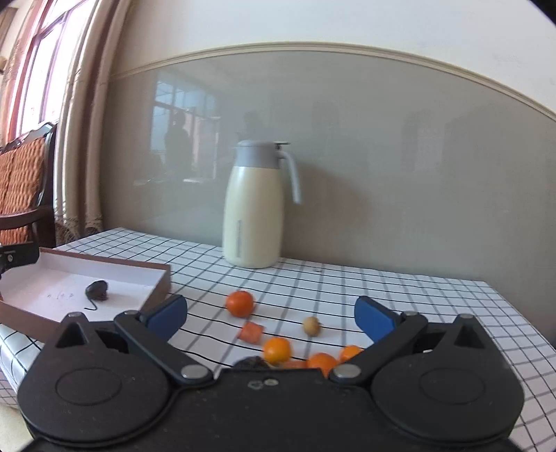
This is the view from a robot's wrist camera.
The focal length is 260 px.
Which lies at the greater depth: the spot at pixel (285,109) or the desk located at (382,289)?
the spot at pixel (285,109)

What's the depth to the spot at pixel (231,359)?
28.9 centimeters

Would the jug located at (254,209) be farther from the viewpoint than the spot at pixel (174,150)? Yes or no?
no

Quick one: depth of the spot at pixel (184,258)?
58.7 centimeters

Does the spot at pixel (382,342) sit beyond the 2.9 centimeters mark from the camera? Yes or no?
yes

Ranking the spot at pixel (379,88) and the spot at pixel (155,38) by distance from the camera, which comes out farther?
the spot at pixel (155,38)

